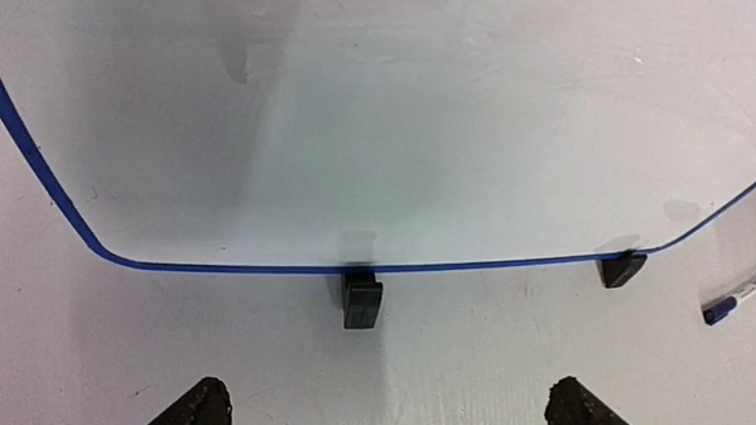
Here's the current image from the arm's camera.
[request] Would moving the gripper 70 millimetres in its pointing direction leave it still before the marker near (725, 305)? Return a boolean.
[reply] true
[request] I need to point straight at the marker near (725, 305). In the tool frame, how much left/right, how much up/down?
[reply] right 256 millimetres, down 107 millimetres
